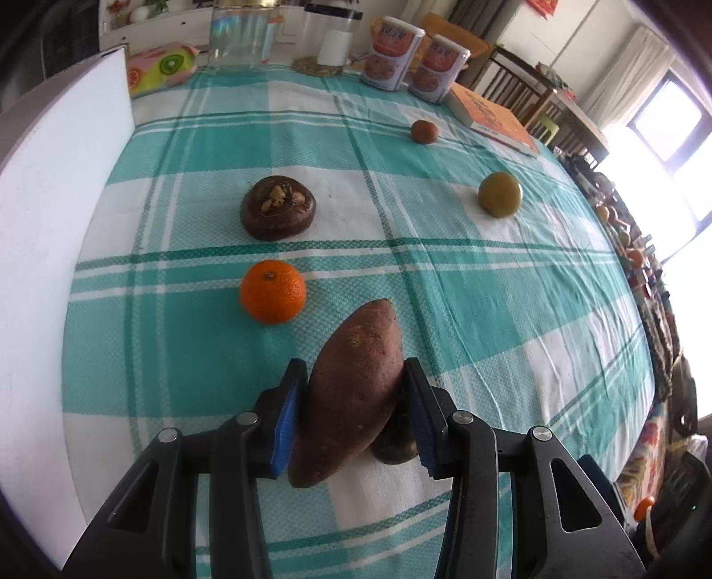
(1) Which lies at a shorter distance from the camera: the orange book @ (491, 116) or the reddish-brown sweet potato @ (350, 397)?
a. the reddish-brown sweet potato
b. the orange book
Solution: a
(2) In this photo, does the small reddish-brown fruit @ (424, 131) lie less than 10 centimeters from the point the shot was taken from?
a. Yes
b. No
Solution: b
(3) which of the yellow-green round fruit @ (500, 194) and pixel (143, 182) does the camera see from farther away
a. pixel (143, 182)
b. the yellow-green round fruit @ (500, 194)
Solution: b
(4) distance the yellow-green round fruit @ (500, 194) and the orange book @ (491, 116)
a. 28.4 centimeters
b. 13.8 centimeters
Solution: a
(5) Could you estimate how far the dark brown fruit @ (394, 441) is from the camera?
a. 10.9 centimeters
b. 22.8 centimeters
c. 48.0 centimeters
d. 5.2 centimeters
Solution: a
